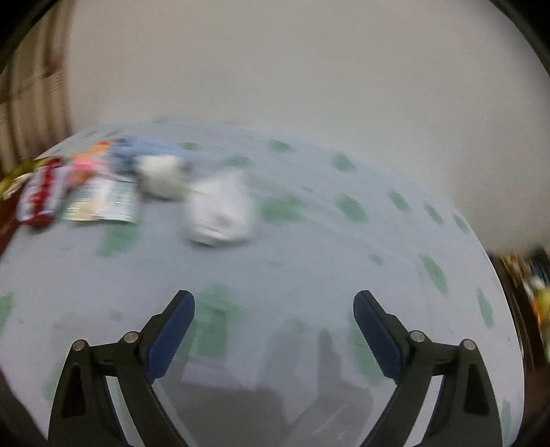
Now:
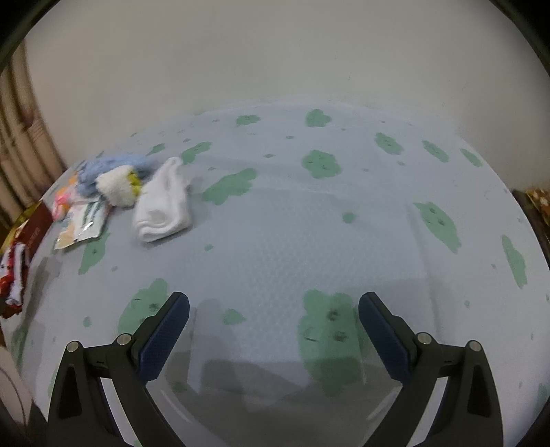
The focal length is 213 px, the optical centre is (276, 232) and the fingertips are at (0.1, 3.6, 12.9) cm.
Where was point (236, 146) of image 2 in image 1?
[275, 170]
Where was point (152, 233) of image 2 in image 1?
[212, 236]
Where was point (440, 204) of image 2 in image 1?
[436, 260]
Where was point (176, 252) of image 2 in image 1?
[236, 261]
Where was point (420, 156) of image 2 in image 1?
[423, 217]
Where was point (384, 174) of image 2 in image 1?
[397, 228]
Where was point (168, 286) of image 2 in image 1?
[228, 292]
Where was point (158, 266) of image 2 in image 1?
[215, 271]
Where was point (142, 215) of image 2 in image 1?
[201, 215]
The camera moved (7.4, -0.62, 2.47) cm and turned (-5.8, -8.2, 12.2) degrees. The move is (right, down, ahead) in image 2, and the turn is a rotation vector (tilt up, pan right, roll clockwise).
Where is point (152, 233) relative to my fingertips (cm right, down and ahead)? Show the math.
Match in image 1: (212, 236)
Lens distortion: too large to triangulate
Depth by eye ~ 15.1 cm
Right of the camera ~ -10.0 cm
Down from the camera ~ 0.1 cm
Offset = (right, down, depth) - fingertips = (-10.0, 0.1, 15.1) - (0.1, 3.6, 12.9) = (-10.1, -3.5, 2.2) cm
Is that point where the fingertips would close? no
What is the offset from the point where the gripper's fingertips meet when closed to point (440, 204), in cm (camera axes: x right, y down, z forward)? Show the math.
Match in image 1: (436, 260)
Lens distortion: too large to triangulate
Depth by eye ~ 16.5 cm
Right of the camera ~ 16.4 cm
Down from the camera ~ -2.8 cm
Offset = (right, down, depth) - fingertips = (16.4, -2.8, 16.5) - (0.1, 3.6, 12.9) = (16.3, -6.4, 3.6) cm
Is that point where the fingertips would close? no
